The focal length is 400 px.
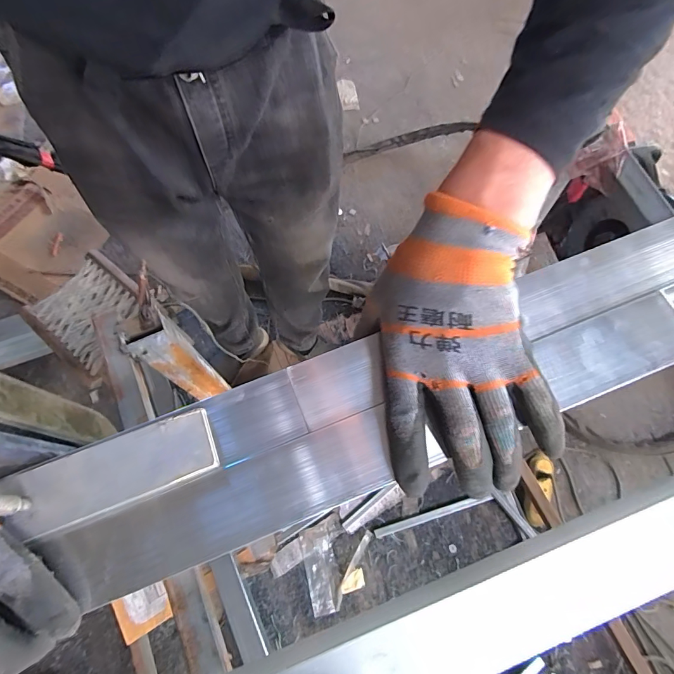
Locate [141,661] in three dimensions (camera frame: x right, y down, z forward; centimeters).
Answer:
(-44.3, 73.7, 88.2)

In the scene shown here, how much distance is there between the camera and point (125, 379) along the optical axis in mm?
453

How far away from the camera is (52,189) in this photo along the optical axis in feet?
4.490

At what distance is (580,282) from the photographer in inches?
12.30

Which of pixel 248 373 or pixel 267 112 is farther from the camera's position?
pixel 248 373

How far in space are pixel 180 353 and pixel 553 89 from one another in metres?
0.459

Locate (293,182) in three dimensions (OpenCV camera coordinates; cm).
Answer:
(-6.5, -22.9, 60.2)

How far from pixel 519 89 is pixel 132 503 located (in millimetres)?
364

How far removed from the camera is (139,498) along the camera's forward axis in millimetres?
259

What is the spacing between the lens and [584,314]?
303mm

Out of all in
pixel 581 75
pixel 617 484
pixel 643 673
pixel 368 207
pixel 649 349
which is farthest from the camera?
pixel 368 207

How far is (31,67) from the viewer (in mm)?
419

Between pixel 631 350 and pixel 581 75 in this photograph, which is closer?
pixel 581 75

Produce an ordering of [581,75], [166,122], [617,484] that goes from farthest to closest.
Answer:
[617,484], [166,122], [581,75]

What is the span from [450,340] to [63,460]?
0.268 meters

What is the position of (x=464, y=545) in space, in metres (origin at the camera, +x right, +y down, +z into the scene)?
(0.338, 0.554, 1.054)

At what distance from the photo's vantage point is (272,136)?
537 millimetres

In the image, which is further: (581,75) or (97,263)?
(97,263)

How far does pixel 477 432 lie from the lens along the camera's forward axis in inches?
9.62

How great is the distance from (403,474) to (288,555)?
921 millimetres

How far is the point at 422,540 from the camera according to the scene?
1.054 metres

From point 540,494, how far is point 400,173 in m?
1.161

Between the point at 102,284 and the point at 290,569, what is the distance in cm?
89.5
